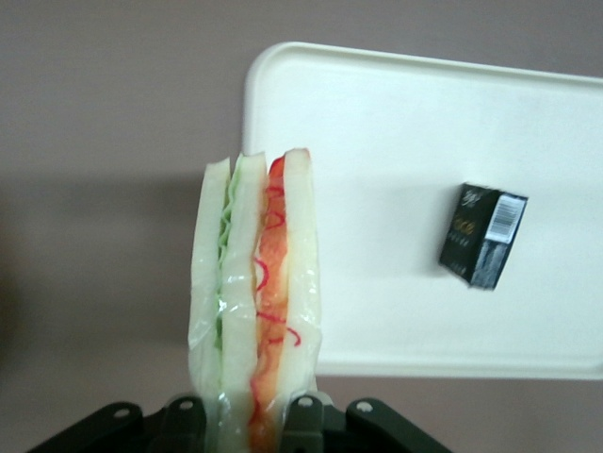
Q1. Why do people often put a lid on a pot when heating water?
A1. A lid keeps heat in, so the water boils sooner.

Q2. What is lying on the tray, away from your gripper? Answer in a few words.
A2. a small dark box

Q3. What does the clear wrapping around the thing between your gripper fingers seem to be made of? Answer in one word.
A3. Plastic

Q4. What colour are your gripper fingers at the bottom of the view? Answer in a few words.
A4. they are black

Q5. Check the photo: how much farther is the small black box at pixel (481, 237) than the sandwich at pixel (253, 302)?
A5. 14.5 cm

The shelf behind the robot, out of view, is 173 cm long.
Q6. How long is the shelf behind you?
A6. The shelf behind me is 173 cm long.

